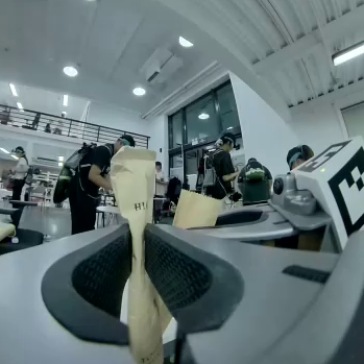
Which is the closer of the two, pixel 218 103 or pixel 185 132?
pixel 218 103

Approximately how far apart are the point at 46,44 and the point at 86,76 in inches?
80.31

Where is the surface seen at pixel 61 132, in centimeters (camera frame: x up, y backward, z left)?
(180.5, -477.6, 468.3)

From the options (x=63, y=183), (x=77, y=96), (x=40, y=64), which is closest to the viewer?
(x=63, y=183)

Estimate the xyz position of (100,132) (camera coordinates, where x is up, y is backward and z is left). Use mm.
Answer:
(2026, -5827, 3386)

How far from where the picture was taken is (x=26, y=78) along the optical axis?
3428mm

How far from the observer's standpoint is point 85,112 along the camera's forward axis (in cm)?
555.6

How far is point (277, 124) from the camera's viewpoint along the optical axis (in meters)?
3.617

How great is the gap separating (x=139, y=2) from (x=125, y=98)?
6237 mm

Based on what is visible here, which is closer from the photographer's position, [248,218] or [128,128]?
[248,218]

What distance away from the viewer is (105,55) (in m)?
3.959

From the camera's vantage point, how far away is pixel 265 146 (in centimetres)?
387.2

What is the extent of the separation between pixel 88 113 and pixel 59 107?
1637 millimetres

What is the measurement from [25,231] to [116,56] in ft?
19.545

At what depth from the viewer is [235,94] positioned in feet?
14.236

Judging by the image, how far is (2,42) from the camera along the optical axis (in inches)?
67.86

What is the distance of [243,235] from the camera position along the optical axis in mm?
135
